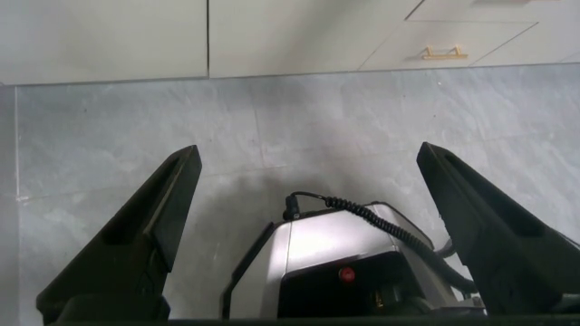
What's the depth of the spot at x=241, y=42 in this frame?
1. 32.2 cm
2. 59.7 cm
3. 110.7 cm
2
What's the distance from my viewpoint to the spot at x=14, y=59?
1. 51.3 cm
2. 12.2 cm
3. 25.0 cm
1
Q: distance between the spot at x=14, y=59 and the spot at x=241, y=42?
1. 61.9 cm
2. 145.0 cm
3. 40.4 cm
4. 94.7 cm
3
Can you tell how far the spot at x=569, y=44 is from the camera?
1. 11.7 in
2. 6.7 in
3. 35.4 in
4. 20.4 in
3
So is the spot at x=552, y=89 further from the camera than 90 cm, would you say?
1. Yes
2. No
1
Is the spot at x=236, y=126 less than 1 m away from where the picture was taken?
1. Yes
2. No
1
